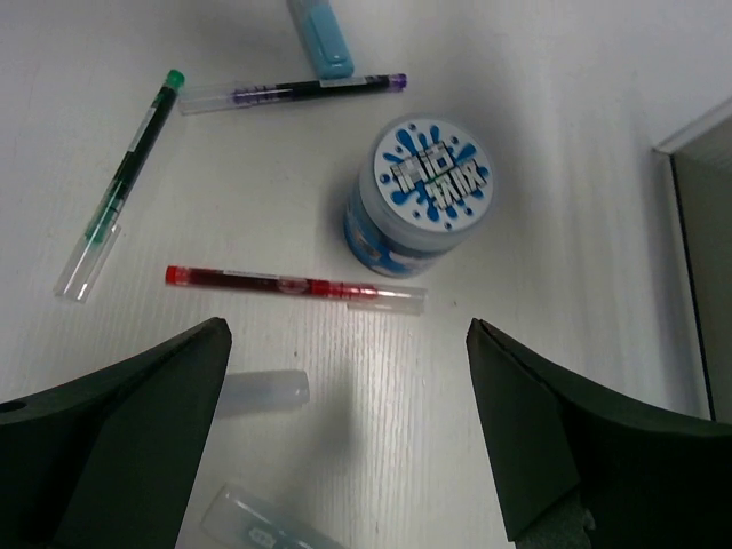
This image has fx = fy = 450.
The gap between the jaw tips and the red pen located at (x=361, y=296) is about 10 centimeters.
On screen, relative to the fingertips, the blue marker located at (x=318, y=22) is higher.
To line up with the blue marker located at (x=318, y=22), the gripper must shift left.
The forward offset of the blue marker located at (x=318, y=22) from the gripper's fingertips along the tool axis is 22 centimeters.
